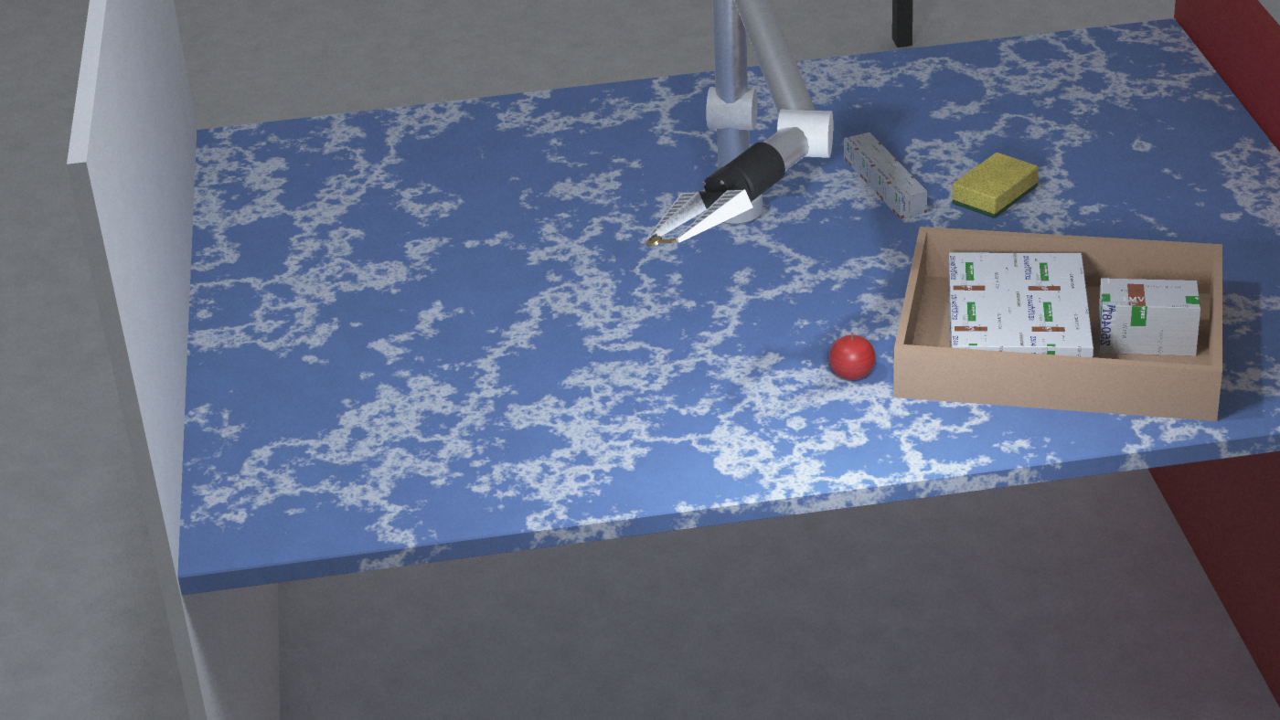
**Tell me the distance from the camera to the sponge @ (x=995, y=185). (in m) Roughly is fine. Number only.**
3.3

**Which is at a greater distance from the camera, pixel (x=250, y=577) or pixel (x=895, y=503)?**
pixel (x=895, y=503)

**How far does the camera sit from the box @ (x=1148, y=316) in m? Roughly is fine. Number only.**
2.9

**Could you tell me how far apart the sponge @ (x=995, y=185) and the box @ (x=1148, y=316) really are in m? Roughly is fine. Number only.**
0.4

**Which is the far one, pixel (x=924, y=549) or pixel (x=546, y=479)?**
pixel (x=924, y=549)

**In this picture, how far from the camera is pixel (x=58, y=107) in m? Roughly is fine. Number only.**
5.7

**What depth does the camera see pixel (x=176, y=643) at in m? Roughly is fine. Number only.**
2.7

